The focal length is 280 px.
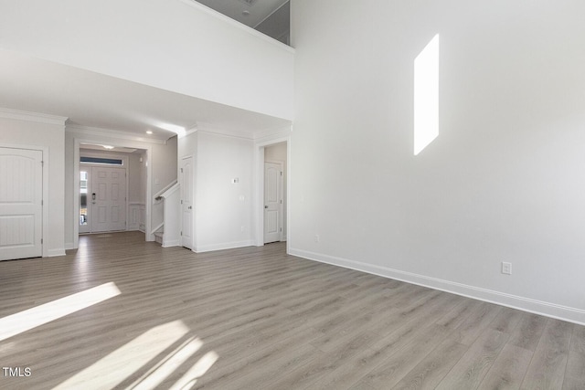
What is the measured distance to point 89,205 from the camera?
9.30m

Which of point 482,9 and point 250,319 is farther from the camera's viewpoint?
point 482,9

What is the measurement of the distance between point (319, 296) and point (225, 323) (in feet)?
4.04

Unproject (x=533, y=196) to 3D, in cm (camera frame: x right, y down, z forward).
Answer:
(259, 2, 305)

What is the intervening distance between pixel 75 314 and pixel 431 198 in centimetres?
436

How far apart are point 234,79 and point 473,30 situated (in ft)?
11.2

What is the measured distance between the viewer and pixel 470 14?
3.47 meters

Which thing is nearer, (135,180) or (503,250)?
(503,250)

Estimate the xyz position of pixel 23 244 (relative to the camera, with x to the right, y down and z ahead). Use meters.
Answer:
(-4.97, 0.91, 5.24)

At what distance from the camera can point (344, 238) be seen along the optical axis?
490 centimetres

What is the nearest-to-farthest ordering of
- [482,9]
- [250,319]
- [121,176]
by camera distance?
[250,319]
[482,9]
[121,176]

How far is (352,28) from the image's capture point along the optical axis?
4.79 metres

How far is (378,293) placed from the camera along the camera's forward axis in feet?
11.7

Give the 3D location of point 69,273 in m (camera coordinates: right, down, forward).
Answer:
(-3.41, 1.20, 4.33)

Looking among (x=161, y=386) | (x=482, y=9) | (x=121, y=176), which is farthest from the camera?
(x=121, y=176)

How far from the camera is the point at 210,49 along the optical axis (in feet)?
14.4

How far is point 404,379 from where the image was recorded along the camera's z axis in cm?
190

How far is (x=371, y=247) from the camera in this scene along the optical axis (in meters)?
4.50

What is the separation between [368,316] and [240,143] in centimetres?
489

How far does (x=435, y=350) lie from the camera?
2.27m

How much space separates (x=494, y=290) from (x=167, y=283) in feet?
13.5

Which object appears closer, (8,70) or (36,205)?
(8,70)

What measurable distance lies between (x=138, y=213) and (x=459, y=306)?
32.7ft
